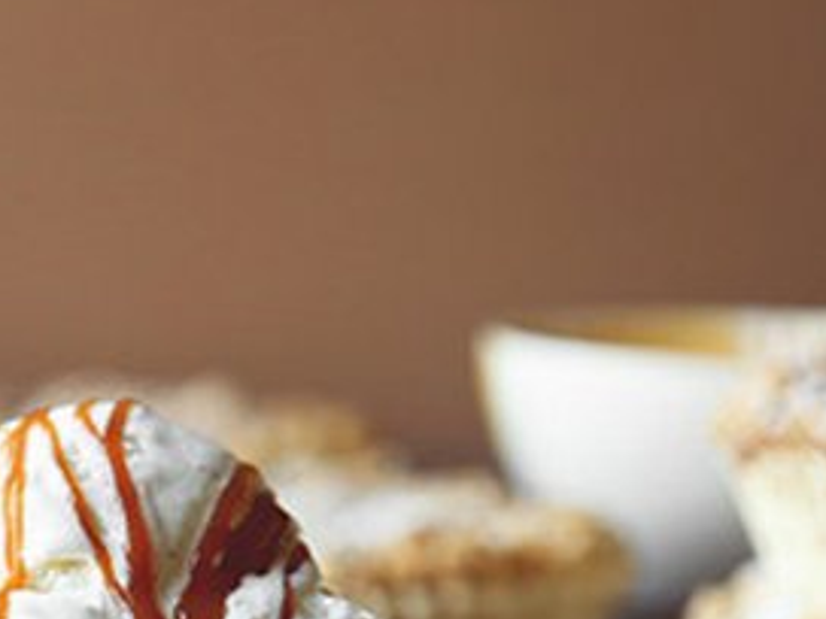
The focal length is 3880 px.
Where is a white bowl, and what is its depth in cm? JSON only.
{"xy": [636, 420], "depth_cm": 87.2}
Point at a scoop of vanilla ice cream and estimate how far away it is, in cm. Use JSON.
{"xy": [110, 608], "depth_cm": 49.3}
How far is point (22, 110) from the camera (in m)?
1.08
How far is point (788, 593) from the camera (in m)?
0.71
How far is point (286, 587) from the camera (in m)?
0.50
